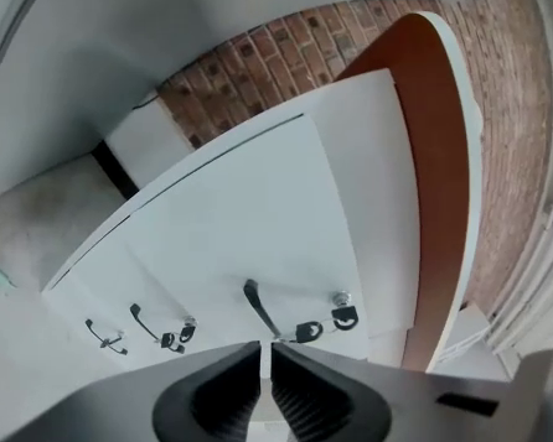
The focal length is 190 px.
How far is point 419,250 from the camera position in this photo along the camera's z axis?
6.88 inches

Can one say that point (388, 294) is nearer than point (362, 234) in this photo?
No

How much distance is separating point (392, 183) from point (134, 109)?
0.785 meters

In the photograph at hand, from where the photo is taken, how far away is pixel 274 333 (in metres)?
0.168

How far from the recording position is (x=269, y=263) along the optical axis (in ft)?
0.471

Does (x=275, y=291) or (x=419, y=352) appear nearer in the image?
(x=275, y=291)

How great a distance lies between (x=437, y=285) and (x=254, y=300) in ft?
0.621

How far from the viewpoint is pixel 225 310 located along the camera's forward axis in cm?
16.8

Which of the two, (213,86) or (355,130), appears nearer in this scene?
(355,130)

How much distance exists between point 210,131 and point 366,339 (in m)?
0.724

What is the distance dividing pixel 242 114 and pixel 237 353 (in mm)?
689

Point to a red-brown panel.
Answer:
[435,159]

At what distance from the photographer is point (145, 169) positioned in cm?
61.5

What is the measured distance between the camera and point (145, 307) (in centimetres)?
19.9

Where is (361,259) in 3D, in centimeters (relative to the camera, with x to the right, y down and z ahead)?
(8.7, 3.8, 18.1)

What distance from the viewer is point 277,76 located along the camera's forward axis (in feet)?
1.810

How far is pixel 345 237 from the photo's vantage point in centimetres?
13.7

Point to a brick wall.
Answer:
[280, 47]

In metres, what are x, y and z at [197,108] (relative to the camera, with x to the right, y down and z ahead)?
(-0.264, -0.397, 0.583)
